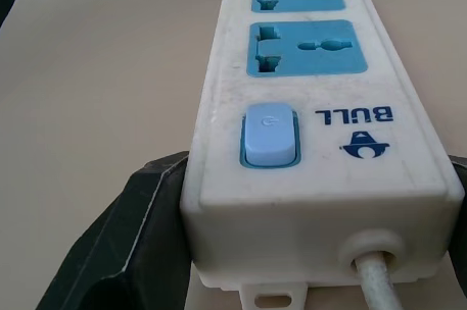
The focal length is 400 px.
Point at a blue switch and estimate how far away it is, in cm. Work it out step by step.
Pixel: (268, 138)
Endpoints: (242, 135), (298, 135)
Size in the image = 298 − 242 = 56 px
True size ≈ 1.2 cm
Distance = focal length × true size / size in the image = 400 × 1.2 / 56 = 8.6 cm
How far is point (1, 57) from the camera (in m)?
0.214
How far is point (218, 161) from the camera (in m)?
0.083
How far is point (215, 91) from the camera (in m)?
0.104
